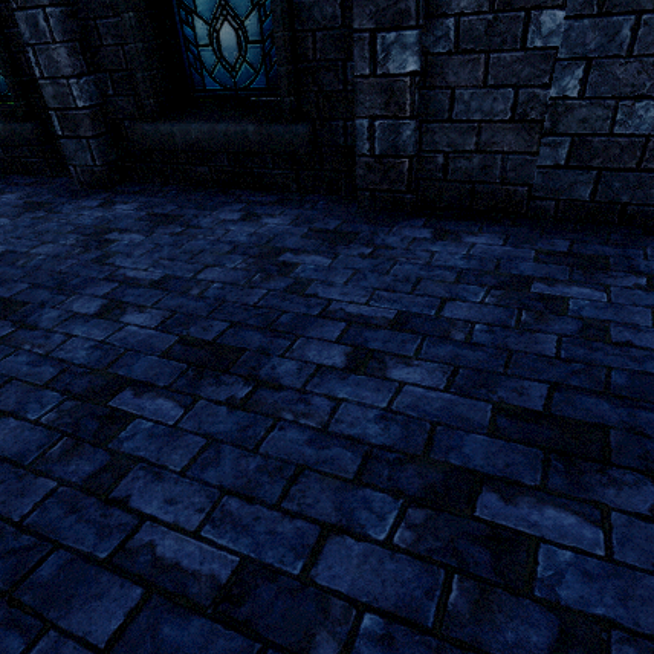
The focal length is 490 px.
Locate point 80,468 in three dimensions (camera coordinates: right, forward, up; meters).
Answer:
(-0.89, 1.70, -0.52)

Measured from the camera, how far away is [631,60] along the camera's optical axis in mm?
2847

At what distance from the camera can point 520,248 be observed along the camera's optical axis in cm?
305

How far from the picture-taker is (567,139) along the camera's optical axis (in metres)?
3.14

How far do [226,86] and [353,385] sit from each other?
340cm

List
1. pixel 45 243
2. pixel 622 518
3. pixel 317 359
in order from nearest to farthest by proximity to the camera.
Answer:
1. pixel 622 518
2. pixel 317 359
3. pixel 45 243

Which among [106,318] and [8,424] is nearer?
[8,424]

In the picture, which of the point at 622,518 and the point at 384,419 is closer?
the point at 622,518

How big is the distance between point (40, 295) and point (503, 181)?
3039mm

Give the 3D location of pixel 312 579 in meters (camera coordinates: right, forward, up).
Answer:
(-0.04, 1.29, -0.70)

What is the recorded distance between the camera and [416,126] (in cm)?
342

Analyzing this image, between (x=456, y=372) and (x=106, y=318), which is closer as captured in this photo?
(x=456, y=372)

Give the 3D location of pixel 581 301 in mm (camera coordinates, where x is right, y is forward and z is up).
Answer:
(1251, 2473, 110)

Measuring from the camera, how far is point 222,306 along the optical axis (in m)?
2.67

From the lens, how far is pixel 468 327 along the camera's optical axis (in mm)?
2337

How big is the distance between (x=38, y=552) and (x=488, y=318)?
206 centimetres

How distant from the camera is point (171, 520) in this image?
1.49 meters

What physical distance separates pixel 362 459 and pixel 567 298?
1.49 m

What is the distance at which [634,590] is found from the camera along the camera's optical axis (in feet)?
4.02

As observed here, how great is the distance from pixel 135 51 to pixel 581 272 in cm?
377

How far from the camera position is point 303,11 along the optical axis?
3.60m

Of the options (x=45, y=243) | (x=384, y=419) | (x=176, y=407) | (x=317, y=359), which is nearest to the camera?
(x=384, y=419)

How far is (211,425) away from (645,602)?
1450 millimetres
